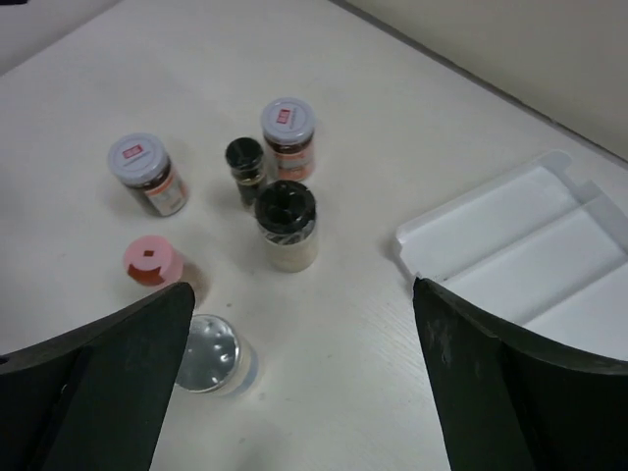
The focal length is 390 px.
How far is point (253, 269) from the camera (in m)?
0.466
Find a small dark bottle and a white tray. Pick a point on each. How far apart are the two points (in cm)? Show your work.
Small dark bottle: at (245, 152), depth ≈ 41.0 cm
White tray: at (531, 245), depth ≈ 47.6 cm
Difference across the image ≈ 35.5 cm
Depth difference = 47.6 − 41.0 = 6.6 cm
Straight-line distance = √(difference across the image² + depth difference²) = √(35.5² + 6.6²) = 36.1 cm
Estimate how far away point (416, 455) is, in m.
0.386
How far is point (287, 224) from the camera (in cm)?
37.0
